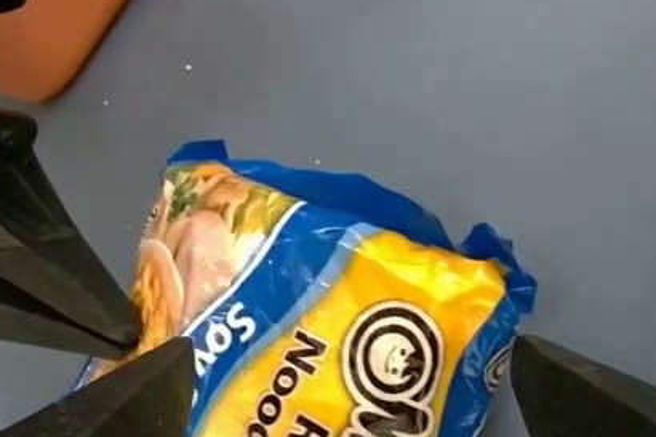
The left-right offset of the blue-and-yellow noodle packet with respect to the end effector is 0.4 cm to the left.
